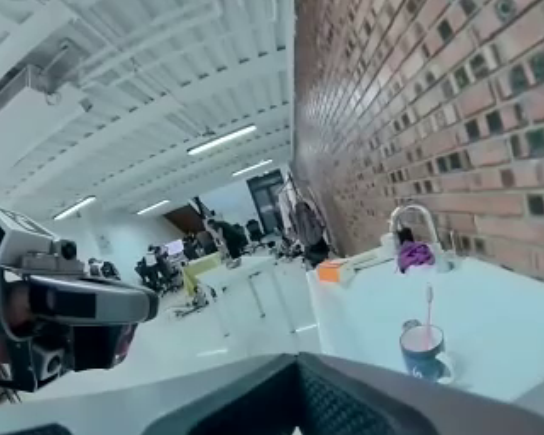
**Question:** How far away does the spot at pixel <345, 186> sit from the point where this was shot? In feet, please.
**Answer:** approx. 6.7 ft

**Question:** Where in the image do you see the cup, and how far from the camera (in feet)? If something is missing from the image, reply "skip".
**Answer:** <420, 352>, 1.1 ft

